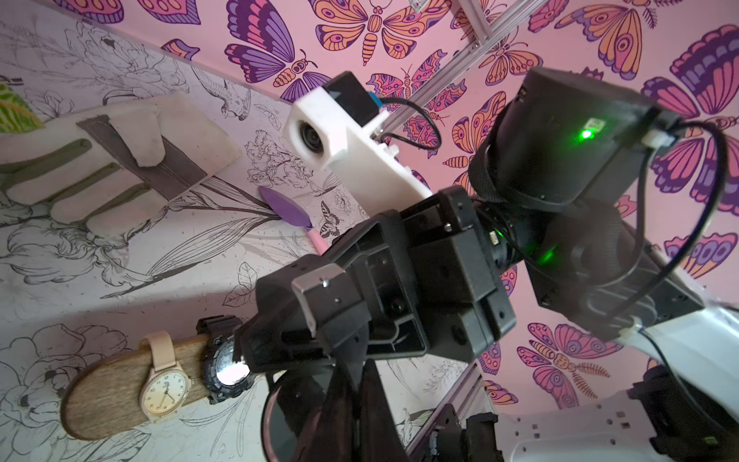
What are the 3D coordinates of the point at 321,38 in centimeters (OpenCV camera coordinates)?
(-7.8, -38.0, 55.8)

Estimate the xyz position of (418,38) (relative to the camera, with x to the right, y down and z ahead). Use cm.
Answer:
(15.3, -44.2, 65.0)

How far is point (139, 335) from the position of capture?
27.2 cm

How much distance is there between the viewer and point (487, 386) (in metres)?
0.74

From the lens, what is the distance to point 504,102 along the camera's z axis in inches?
27.20

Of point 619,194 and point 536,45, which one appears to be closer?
point 619,194

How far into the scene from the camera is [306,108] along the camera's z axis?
0.437 ft

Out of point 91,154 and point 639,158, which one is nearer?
point 639,158

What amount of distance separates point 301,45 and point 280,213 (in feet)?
1.18

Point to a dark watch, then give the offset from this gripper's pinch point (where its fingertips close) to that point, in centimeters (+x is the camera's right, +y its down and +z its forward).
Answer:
(229, 370), offset (-11.5, 7.0, 13.6)

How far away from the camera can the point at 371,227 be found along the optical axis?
12.5cm

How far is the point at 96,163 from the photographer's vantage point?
0.30 meters

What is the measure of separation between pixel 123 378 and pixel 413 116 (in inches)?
34.86

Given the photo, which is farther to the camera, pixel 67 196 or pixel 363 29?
pixel 363 29

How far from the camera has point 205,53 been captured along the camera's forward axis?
49.6 centimetres

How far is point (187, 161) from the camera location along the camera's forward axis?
38.1 centimetres

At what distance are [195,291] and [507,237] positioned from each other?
0.35 metres

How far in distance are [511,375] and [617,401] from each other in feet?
1.45

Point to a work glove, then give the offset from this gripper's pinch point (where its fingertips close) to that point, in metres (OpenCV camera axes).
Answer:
[101, 168], offset (-0.297, -0.114, 0.204)
